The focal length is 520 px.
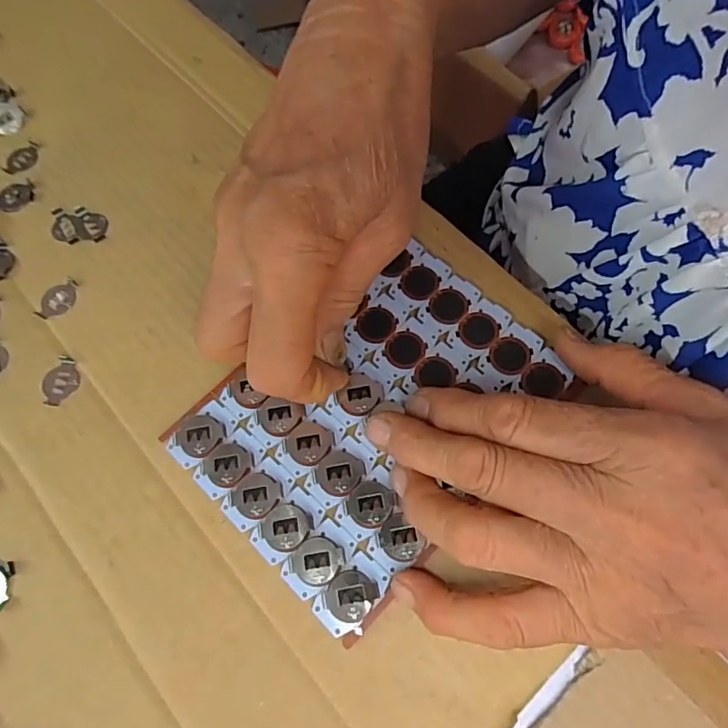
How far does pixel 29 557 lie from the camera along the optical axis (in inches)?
8.34

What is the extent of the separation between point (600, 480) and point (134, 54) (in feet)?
1.113

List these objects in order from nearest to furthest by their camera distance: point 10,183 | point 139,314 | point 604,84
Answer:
point 604,84
point 139,314
point 10,183

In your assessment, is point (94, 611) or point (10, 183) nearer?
point (94, 611)

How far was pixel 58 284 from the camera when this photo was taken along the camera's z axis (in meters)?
0.256

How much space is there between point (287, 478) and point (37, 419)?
0.116 metres

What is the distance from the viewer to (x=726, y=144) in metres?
0.185

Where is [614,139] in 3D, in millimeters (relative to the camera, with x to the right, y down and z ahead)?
(107, -96, 224)

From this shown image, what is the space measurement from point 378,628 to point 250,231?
0.152 meters

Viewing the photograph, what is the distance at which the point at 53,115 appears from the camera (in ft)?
0.970

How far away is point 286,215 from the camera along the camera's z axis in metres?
0.160

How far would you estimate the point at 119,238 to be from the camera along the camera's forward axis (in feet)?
0.873

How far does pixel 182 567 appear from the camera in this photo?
208mm

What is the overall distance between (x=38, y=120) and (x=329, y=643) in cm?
31.2

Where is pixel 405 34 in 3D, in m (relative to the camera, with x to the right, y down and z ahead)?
(0.013, -0.105, 0.167)

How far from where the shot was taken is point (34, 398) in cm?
23.5

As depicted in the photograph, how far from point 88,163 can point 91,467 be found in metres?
0.167

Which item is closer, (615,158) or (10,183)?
(615,158)

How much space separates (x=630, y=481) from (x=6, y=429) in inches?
9.83

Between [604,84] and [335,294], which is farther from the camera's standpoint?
[604,84]

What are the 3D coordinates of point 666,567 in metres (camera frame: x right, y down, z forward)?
(0.090, 0.061, 0.156)

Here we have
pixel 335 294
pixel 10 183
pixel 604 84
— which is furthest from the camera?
pixel 10 183

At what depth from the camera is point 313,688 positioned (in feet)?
0.635
